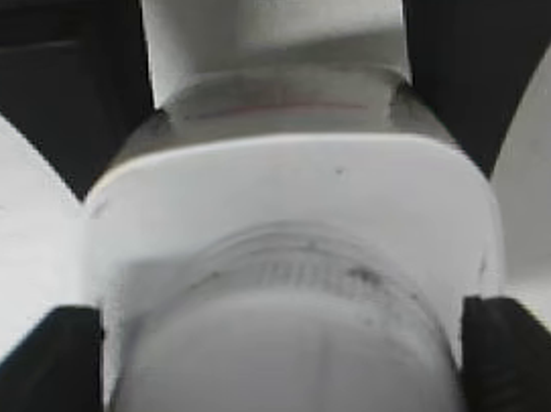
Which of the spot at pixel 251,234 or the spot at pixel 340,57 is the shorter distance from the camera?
The spot at pixel 251,234

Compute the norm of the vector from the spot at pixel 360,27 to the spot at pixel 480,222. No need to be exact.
100mm

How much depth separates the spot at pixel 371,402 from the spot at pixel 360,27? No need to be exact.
113mm

